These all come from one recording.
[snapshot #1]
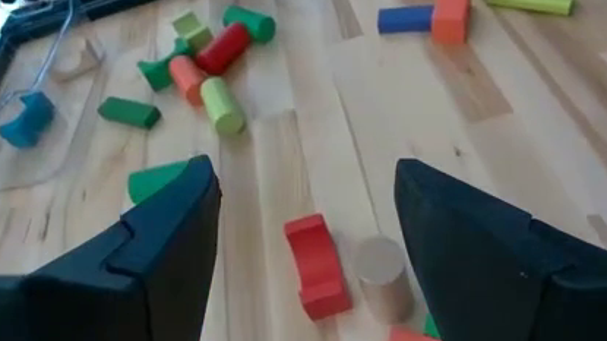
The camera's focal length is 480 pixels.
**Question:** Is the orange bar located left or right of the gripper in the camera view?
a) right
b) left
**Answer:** a

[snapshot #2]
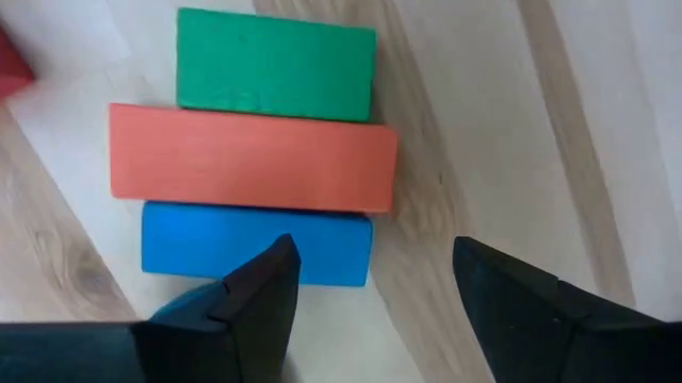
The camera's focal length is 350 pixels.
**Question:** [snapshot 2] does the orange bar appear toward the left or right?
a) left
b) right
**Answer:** a

